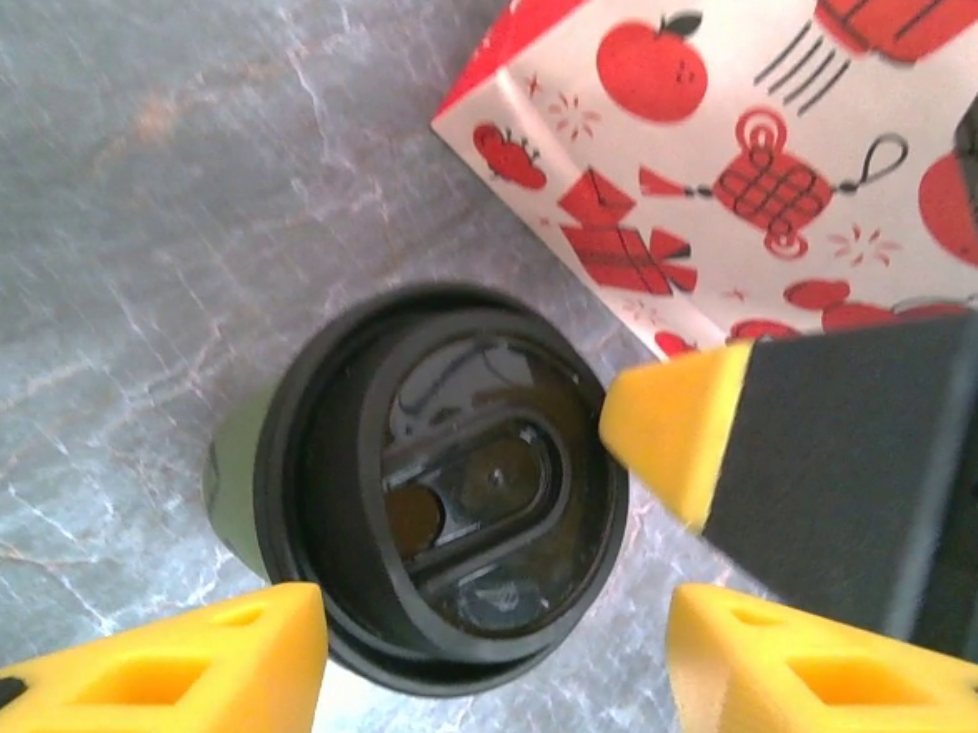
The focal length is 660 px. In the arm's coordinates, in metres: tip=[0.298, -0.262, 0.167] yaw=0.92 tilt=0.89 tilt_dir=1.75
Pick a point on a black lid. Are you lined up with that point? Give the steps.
Black lid: at (440, 485)
Spot straight below the gripper: (380, 585)
Offset right in the picture ≈ 0.016 m
Offset up in the picture ≈ 0.017 m
Picture right, in the arm's axes = (cos(yaw), sin(yaw)) = (cos(0.92), sin(0.92)) = (0.606, 0.796)
Picture up, in the arm's axes = (-sin(yaw), cos(yaw)) = (-0.796, 0.606)
Move = offset right × picture right + offset up × picture up = 0.016 × (0.606, 0.796) + 0.017 × (-0.796, 0.606) = (-0.004, 0.023) m
Target = tip + move = (0.298, -0.262) + (-0.004, 0.023) = (0.294, -0.239) m
Distance to move = √((-0.004)² + 0.023²) = 0.023 m
Lined up (within 0.02 m)? 0.023 ≥ 0.02, so no
